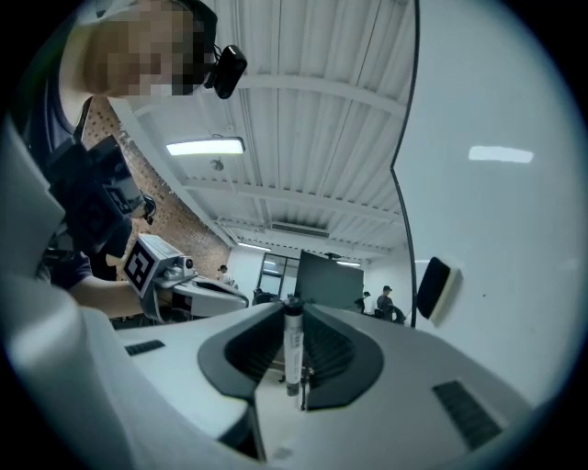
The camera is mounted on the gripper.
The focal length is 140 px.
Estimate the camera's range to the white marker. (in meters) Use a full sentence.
From the viewpoint of this photo, the white marker is 0.09 meters away.
